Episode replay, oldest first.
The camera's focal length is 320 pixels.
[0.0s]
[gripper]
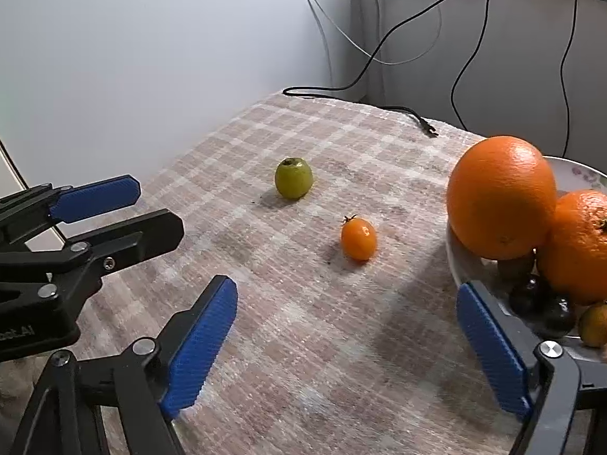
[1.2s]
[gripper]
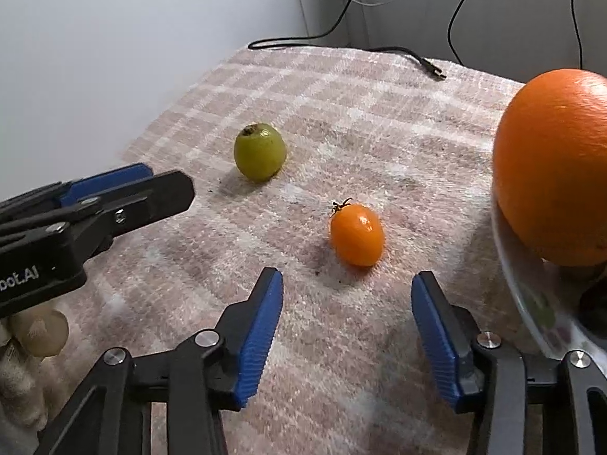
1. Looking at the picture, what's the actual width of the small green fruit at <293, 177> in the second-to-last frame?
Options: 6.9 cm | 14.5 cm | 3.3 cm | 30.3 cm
3.3 cm
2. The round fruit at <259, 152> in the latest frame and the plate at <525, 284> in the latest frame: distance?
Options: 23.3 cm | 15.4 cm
15.4 cm
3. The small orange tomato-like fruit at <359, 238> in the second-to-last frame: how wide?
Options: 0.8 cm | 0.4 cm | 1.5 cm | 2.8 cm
2.8 cm
